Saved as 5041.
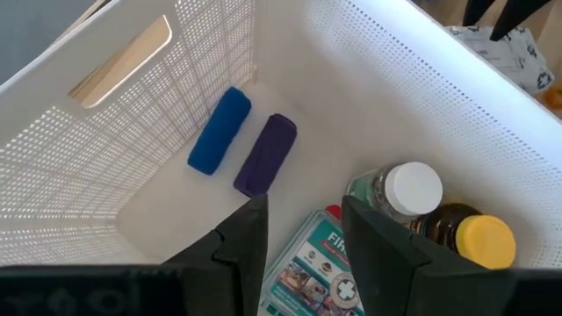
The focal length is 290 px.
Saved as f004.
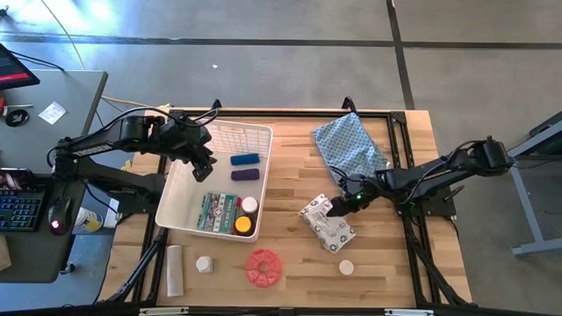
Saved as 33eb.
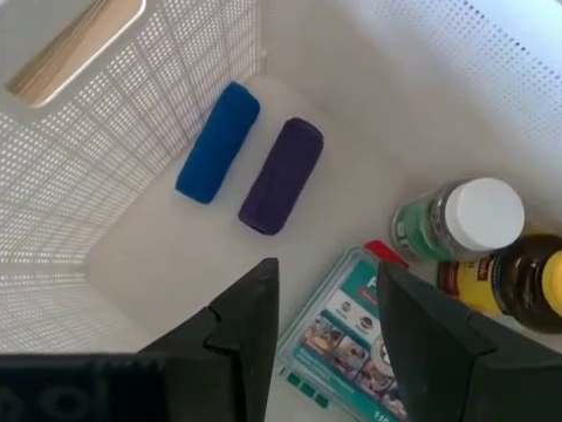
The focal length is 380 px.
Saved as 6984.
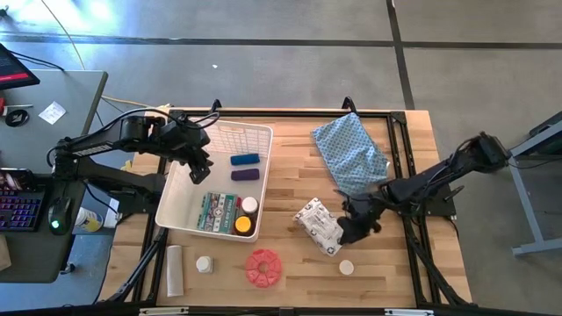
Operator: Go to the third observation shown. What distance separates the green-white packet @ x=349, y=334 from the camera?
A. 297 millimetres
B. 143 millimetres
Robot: A.
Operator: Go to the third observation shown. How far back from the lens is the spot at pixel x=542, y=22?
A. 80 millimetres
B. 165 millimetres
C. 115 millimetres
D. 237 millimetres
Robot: B.
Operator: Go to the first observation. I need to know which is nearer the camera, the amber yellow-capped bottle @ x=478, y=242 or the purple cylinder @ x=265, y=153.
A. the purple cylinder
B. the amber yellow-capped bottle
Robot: B.
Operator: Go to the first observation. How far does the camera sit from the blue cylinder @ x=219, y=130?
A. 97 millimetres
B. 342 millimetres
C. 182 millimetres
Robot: B.
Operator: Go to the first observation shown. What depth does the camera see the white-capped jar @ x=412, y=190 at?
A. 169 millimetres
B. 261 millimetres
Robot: B.
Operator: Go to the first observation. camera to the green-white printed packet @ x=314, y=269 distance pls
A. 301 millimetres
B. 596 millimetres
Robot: A.
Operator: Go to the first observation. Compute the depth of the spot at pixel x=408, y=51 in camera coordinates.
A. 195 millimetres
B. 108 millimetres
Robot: A.
